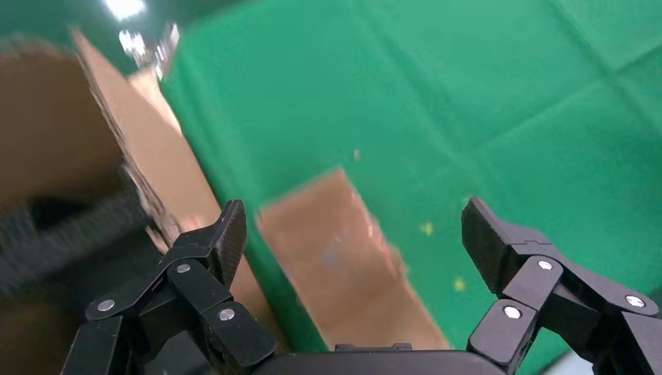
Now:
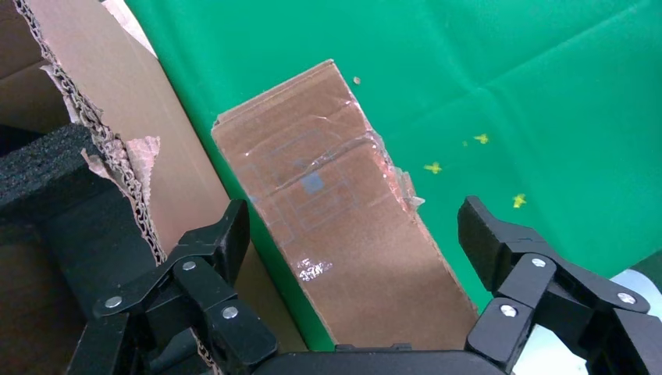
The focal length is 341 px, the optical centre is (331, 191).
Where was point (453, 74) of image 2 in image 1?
[440, 147]
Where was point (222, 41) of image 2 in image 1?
[241, 124]
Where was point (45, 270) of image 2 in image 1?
[74, 330]
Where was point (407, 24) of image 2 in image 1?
[397, 106]
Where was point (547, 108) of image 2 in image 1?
[524, 174]
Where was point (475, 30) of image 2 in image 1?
[456, 109]
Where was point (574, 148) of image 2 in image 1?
[551, 208]
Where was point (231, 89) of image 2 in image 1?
[248, 164]
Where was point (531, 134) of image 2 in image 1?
[511, 197]
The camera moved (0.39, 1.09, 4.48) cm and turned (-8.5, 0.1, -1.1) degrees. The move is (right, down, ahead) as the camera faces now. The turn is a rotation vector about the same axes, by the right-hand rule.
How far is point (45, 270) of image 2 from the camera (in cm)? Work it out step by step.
In image 1: (74, 330)
Lens distortion: small
With the camera's turn undone = (74, 330) rotated by (8.5, -0.1, 1.1) degrees = (83, 269)
Parallax in x = 83 - 45 = 38 px
Pixels from centre = 83 - 331 = -248 px
Depth = (focal length * move right - pixels from centre * move ahead) / parallax = (341 * 0.39 - (-248) * 4.48) / 38 = (132.99 - (-1111.04)) / 38 = 1244.03 / 38 = 32.7 cm
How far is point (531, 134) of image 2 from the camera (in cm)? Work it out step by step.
In image 1: (511, 197)
Lens distortion: small
With the camera's turn undone = (511, 197) rotated by (8.5, -0.1, 1.1) degrees = (512, 150)
Parallax in x = 512 - 531 = -19 px
Pixels from centre = 512 - 331 = 181 px
Depth = (focal length * move right - pixels from centre * move ahead) / parallax = (341 * 0.39 - 181 * 4.48) / (-19) = (132.99 - 810.88) / (-19) = -677.89 / (-19) = 35.7 cm
